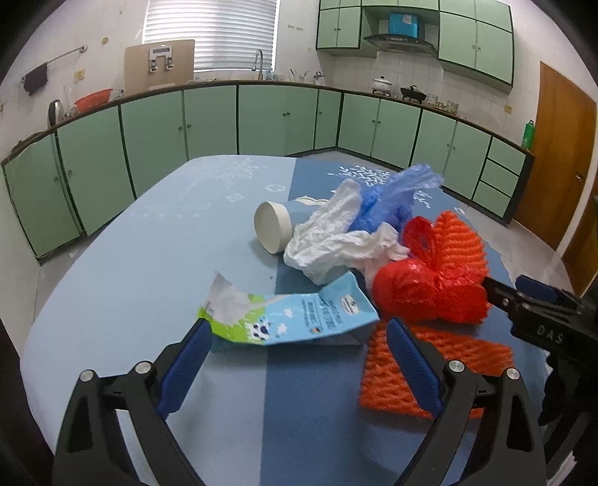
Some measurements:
[request] More than 83 millimetres between the camera and pixel (356, 409)? Yes or no?
[reply] yes
[request] Which has the larger depth value, the white paper cup at (273, 226) or the flattened milk carton at (299, 318)?
[reply] the white paper cup
[request] The blue table cloth at (150, 262) is how far from the camera?
[reply] 208 millimetres
[request] Range to the red plastic bag at (415, 288)?
[reply] 135 millimetres
[request] how far away is the blue plastic bag at (392, 194) from the camera in this shot
[reply] 153 millimetres
[request] Camera-to-pixel (377, 408) range?
[reply] 113 millimetres
[request] the depth at pixel (321, 120)?
[reply] 2094 millimetres
[request] please estimate depth for pixel (255, 66)
[reply] 1584 millimetres
